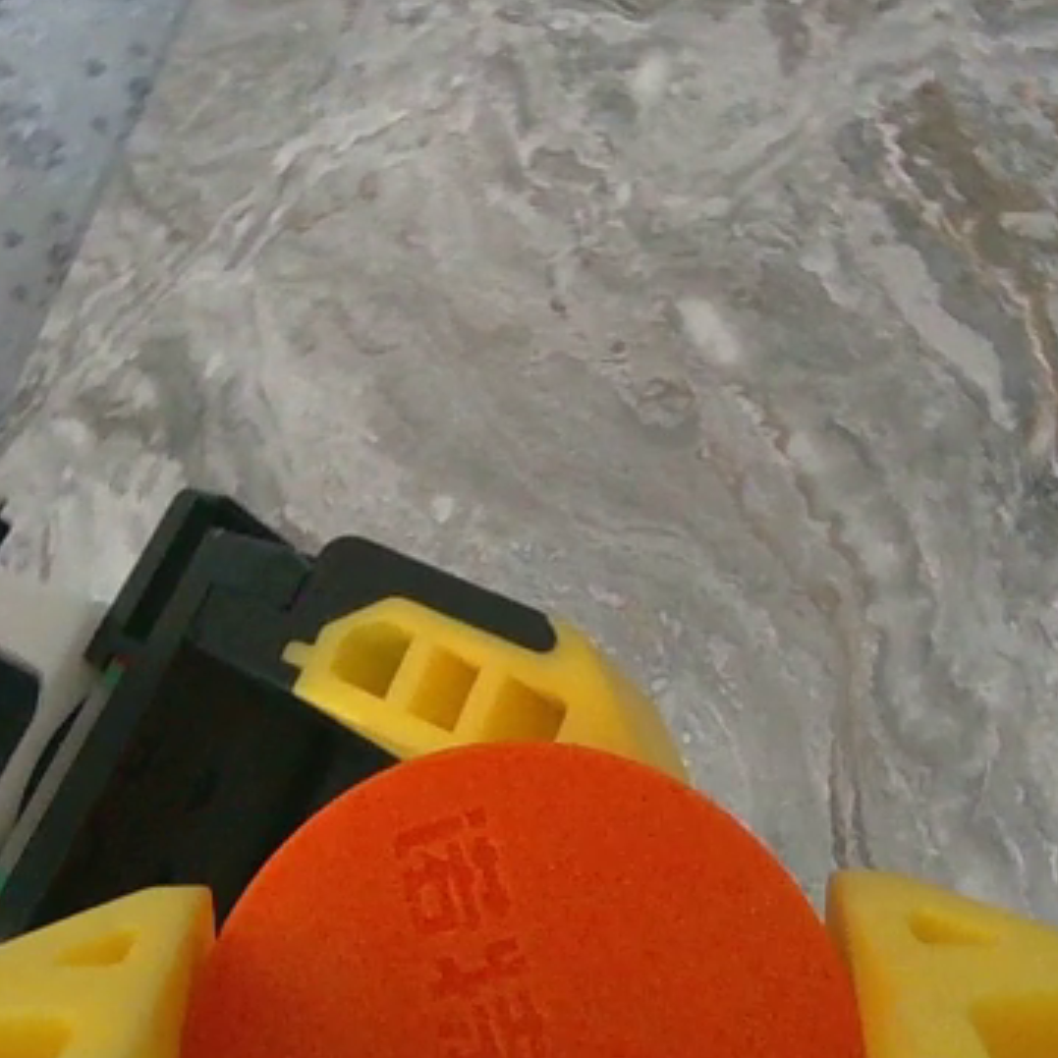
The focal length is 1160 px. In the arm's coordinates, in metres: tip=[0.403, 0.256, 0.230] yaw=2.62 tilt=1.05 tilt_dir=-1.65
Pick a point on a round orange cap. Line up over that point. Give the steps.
Round orange cap: pixel (526, 979)
Where the gripper would land: (512, 943)
Gap right in the image ≈ 0.007 m
Gap up in the image ≈ -0.004 m
Image right, in the arm's axes = (cos(yaw), sin(yaw)) = (cos(2.62), sin(2.62)) = (-0.867, 0.498)
Image up, in the arm's axes = (-sin(yaw), cos(yaw)) = (-0.498, -0.867)
Move = gap right · image right + gap up · image up = 0.007 · (-0.867, 0.498) + (-0.004) · (-0.498, -0.867) = (-0.004, 0.007) m
Goal = tip + move = (0.403, 0.256) + (-0.004, 0.007) = (0.399, 0.263) m
Length of the move = √((-0.004)² + 0.007²) = 0.008 m
Lined up to begin with (within 0.02 m)? 0.008 < 0.02, so yes
